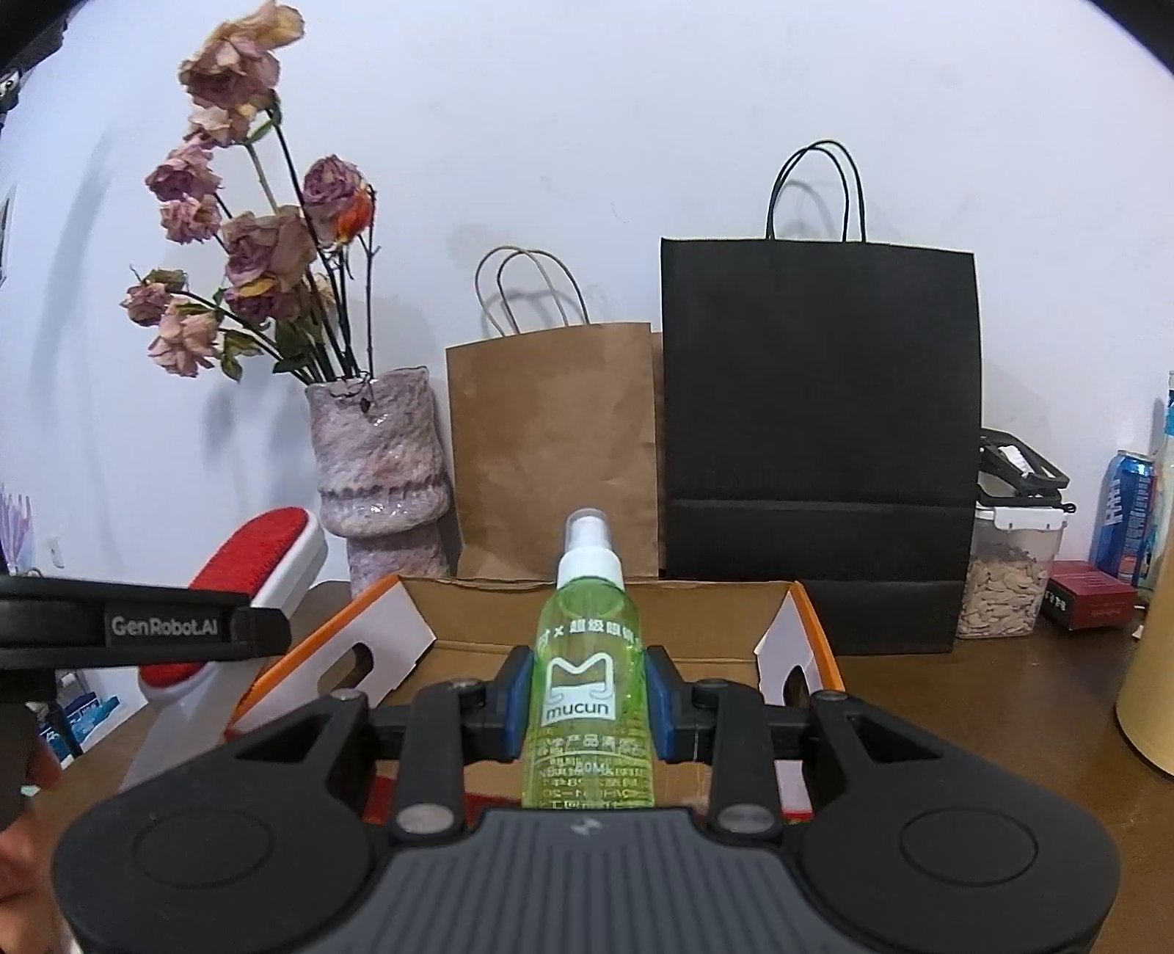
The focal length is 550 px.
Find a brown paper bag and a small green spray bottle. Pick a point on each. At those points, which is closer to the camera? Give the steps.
Brown paper bag: at (552, 412), depth ≈ 45.8 cm
Small green spray bottle: at (588, 740), depth ≈ 10.6 cm
Compare the depths: 10.6 < 45.8
Closer: small green spray bottle
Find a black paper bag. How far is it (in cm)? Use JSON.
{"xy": [825, 369], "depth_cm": 35.4}
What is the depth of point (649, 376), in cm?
43.5
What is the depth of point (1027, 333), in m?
0.380
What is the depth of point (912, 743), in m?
0.069
